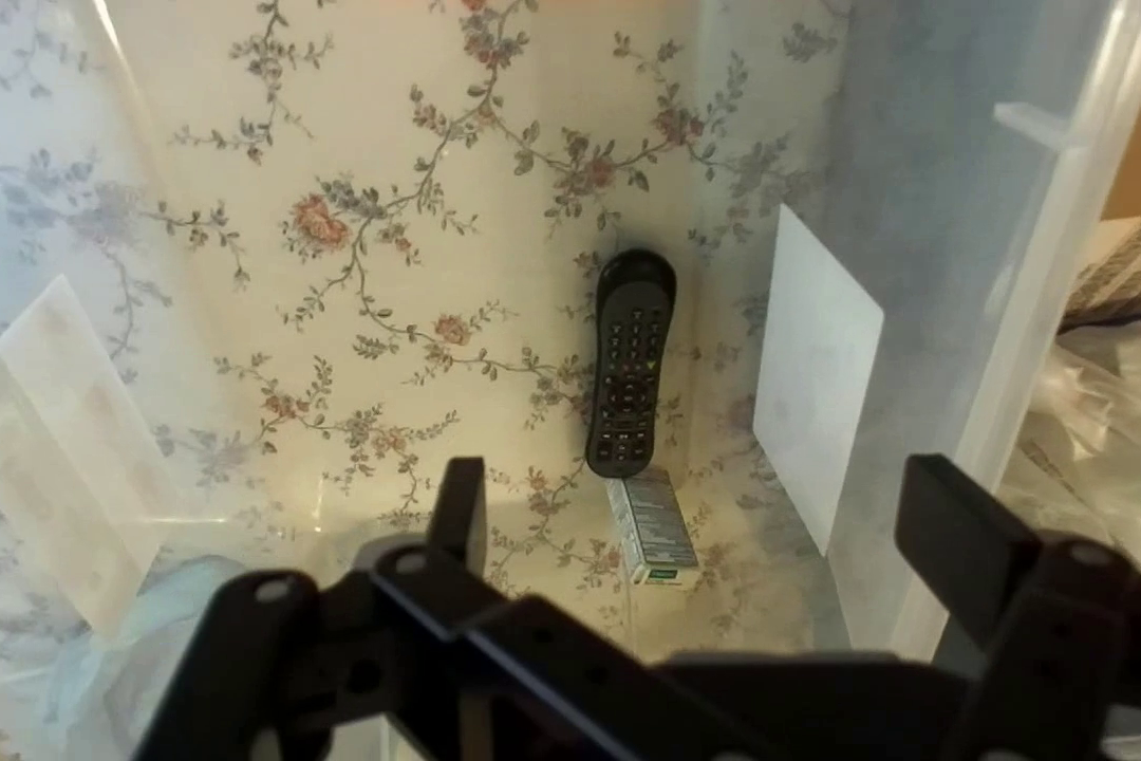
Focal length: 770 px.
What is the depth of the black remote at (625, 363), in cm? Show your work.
Actual size ≈ 4.3 cm
Opposite edges: (597, 359), (660, 368)
Size in the image = sqrt((660 - 597)^2 + (368 - 359)^2) = 64 px
Depth = focal length * actual size / size in the image = 770 * 4.3 / 64 = 51.7 cm
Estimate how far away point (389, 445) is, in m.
0.59
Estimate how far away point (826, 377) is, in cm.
35.8
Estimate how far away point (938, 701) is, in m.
0.09
